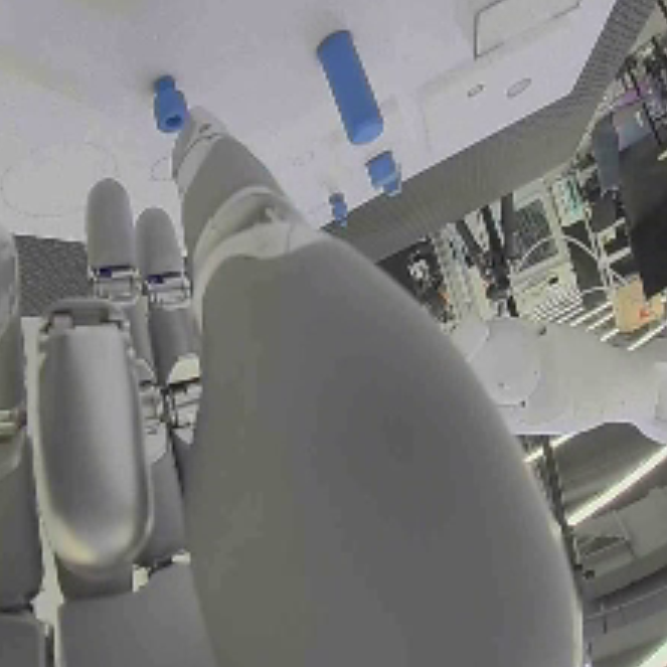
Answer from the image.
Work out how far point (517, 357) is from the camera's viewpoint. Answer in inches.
16.3 inches
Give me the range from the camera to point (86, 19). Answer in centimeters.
9.9 centimeters
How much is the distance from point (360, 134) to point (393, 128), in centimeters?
13.4 centimeters
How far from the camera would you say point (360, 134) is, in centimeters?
15.7 centimeters
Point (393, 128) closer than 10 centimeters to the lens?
no
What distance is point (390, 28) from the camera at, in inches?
6.9 inches
